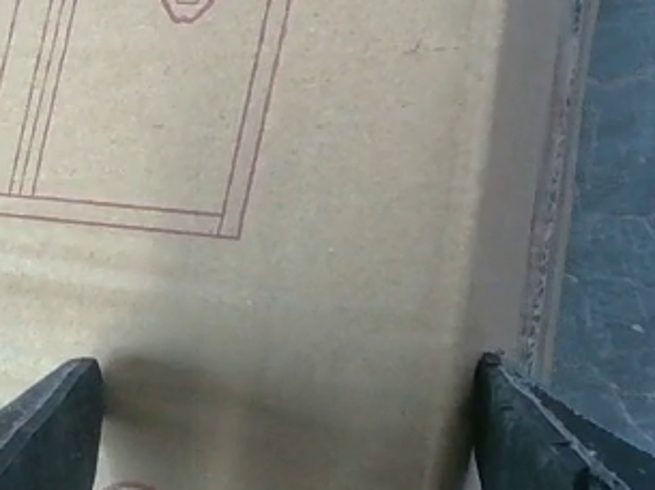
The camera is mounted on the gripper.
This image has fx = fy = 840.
Question: Find the depth of the spot at pixel [419, 168]. I need it in mm. No need to be exact. Leave out the unit.
Answer: 137

Question: Let me know the depth of the spot at pixel [20, 1]. I need it in mm. No need to be exact. Leave out the unit.
Answer: 169

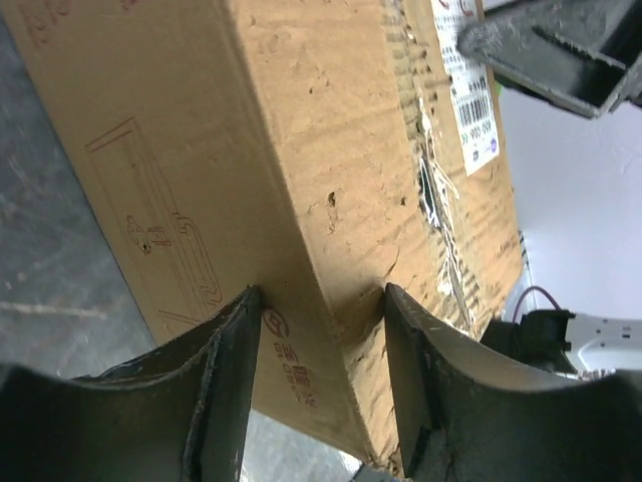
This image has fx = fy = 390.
Question: Find the depth of the spot at pixel [139, 377]. I need it in mm. No need to be exact. Leave out the unit.
Answer: 67

Question: Let me know the depth of the spot at pixel [39, 321]. I need it in mm. No need to be exact. Leave out the unit.
Answer: 222

